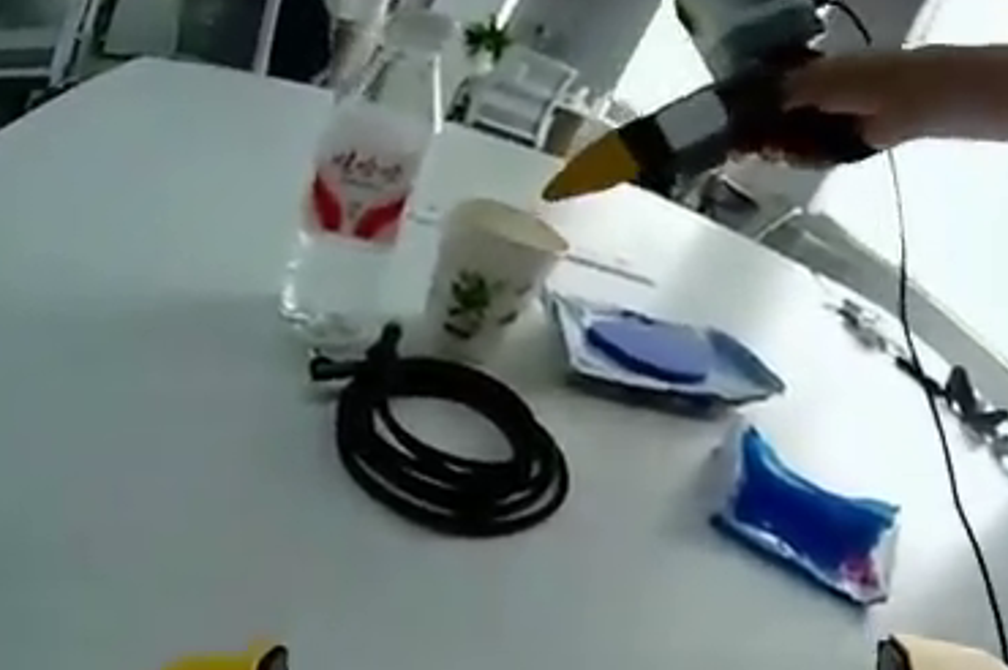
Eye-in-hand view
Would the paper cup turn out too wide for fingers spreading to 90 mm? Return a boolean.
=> false
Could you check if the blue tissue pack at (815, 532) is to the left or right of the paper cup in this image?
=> right
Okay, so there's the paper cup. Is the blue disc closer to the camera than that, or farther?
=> farther
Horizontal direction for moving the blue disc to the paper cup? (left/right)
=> left
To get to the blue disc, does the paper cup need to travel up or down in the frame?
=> down
